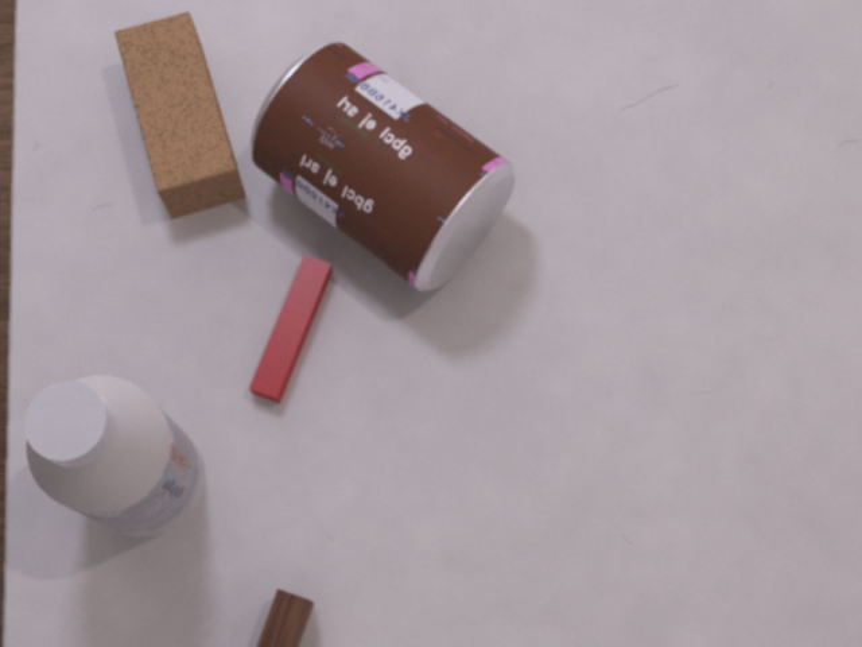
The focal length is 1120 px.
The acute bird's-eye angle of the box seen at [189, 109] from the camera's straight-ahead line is 18 deg.
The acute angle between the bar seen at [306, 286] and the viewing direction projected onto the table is 19 deg.
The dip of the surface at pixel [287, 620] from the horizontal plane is 0 deg.
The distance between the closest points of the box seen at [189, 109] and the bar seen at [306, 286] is 48 mm.
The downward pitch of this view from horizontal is 72 deg.
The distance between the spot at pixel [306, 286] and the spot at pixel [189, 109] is 105 mm.
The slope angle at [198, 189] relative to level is 90 deg.
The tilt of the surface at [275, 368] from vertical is 90 deg.
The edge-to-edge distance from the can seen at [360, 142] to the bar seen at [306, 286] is 17 mm.
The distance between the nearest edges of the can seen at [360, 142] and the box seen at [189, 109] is 9 mm.
